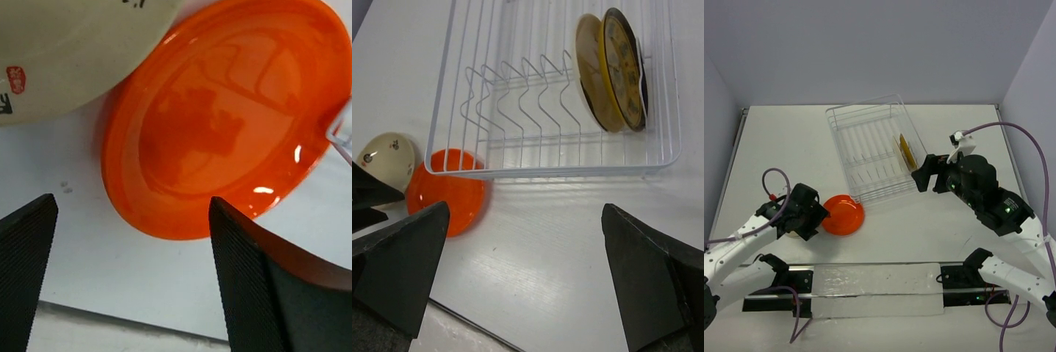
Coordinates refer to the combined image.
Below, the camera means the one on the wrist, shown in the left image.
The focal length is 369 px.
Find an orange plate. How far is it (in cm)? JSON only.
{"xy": [230, 129], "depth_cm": 20.2}
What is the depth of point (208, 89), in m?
0.181
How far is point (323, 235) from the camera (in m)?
0.326
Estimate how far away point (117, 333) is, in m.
0.290
